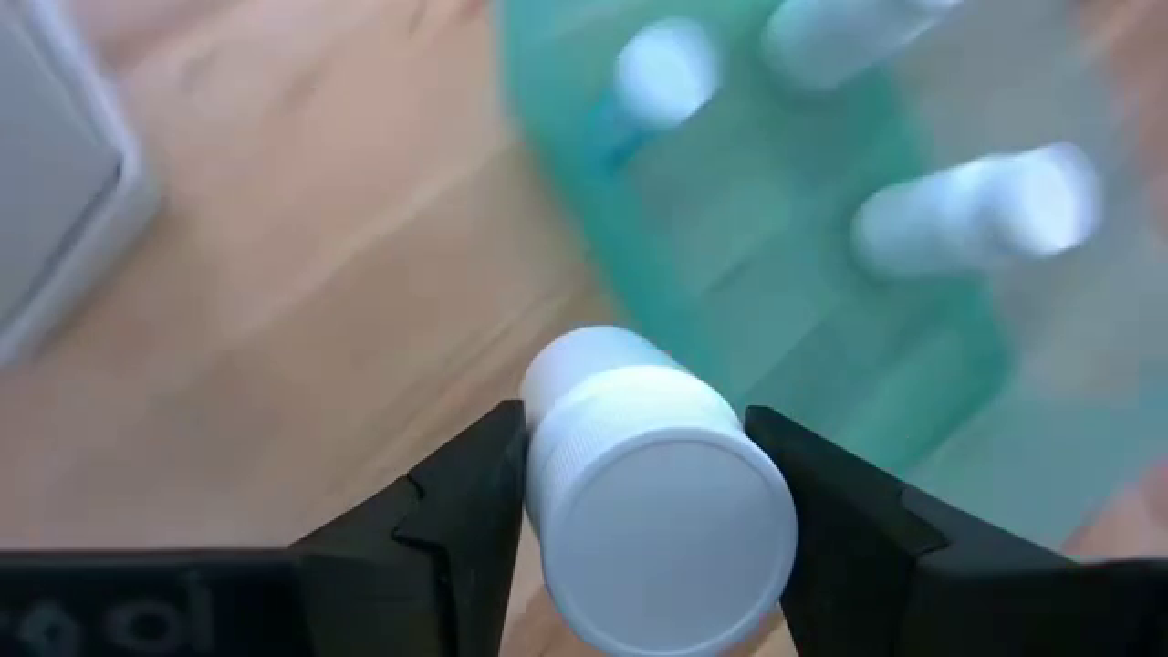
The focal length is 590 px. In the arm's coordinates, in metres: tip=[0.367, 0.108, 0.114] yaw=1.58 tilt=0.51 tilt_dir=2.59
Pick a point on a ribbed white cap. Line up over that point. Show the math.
Ribbed white cap: pixel (603, 429)
Going straight down, the gripper lands at: (642, 436)
Gap right in the picture: about -0.016 m
Gap up in the picture: about 0.003 m
Picture right, in the arm's axes = (cos(yaw), sin(yaw)) = (cos(1.58), sin(1.58)) = (-0.009, 1.000)
Picture up, in the arm's axes = (-sin(yaw), cos(yaw)) = (-1.000, -0.009)
Move = gap right * picture right + gap up * picture up = -0.016 * (-0.009, 1.000) + 0.003 * (-1.000, -0.009) = (-0.003, -0.016) m
New position = tip + move = (0.367, 0.108) + (-0.003, -0.016) = (0.364, 0.092) m
Distance to move = sqrt((-0.003)^2 + (-0.016)^2) = 0.016 m
Already lined up (within 0.02 m)? 0.016 < 0.02, so yes
